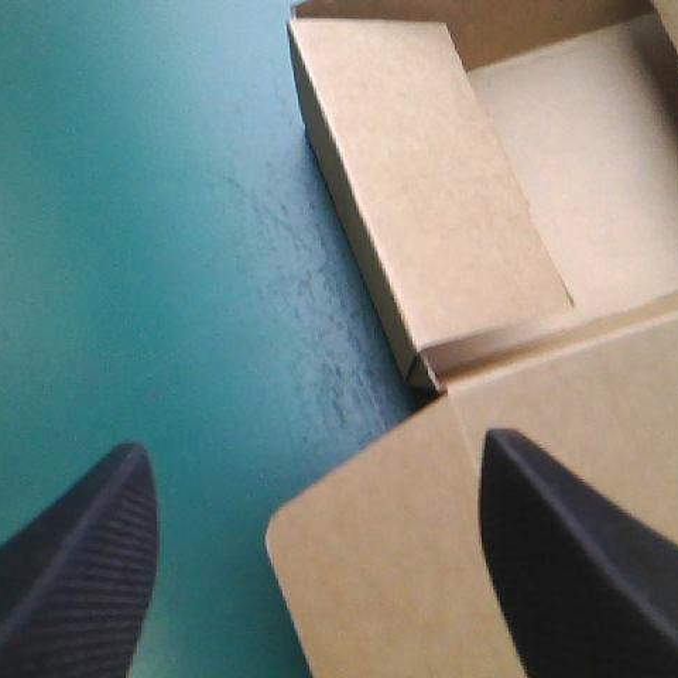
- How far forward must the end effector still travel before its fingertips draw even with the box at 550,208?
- Roughly 308 millimeters ahead of the tips.
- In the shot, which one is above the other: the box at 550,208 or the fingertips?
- The box at 550,208 appears above the fingertips in the shot.
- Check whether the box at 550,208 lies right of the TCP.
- Yes
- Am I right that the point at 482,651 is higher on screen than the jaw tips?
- No.
